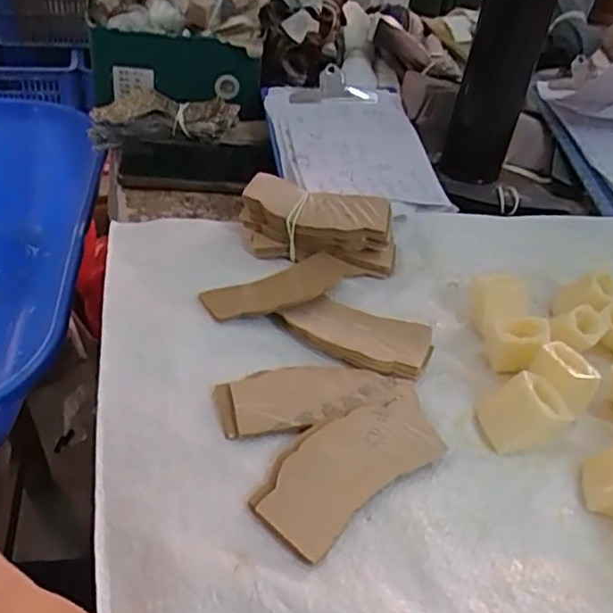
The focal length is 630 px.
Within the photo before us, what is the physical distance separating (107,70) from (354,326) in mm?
384

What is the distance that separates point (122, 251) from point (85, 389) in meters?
0.855

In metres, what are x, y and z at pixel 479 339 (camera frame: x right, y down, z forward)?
(0.125, 0.024, 0.457)

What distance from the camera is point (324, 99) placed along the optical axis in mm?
644

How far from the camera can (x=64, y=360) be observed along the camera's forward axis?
1277mm

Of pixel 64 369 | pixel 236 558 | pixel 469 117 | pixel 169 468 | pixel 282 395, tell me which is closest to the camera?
pixel 236 558

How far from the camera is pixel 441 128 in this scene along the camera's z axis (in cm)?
68.4

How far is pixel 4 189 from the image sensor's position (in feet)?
2.901

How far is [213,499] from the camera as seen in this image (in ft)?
1.052

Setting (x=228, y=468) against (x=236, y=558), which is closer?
(x=236, y=558)

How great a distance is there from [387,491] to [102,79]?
19.62 inches

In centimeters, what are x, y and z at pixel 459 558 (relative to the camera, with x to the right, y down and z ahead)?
(7.7, 12.5, 31.4)

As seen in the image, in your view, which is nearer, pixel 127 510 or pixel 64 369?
pixel 127 510

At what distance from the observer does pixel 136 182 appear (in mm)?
551

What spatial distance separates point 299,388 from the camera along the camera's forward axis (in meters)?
0.383

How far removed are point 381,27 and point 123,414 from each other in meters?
0.503

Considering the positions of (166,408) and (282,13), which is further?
(282,13)

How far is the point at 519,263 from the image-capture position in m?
0.540

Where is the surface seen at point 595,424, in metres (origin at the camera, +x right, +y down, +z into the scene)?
(0.186, 0.076, 0.406)

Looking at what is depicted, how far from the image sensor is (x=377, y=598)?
290 millimetres

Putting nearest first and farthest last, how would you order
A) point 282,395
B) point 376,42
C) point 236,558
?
point 236,558
point 282,395
point 376,42

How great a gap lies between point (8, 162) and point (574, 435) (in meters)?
0.811

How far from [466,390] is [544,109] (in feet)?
1.455
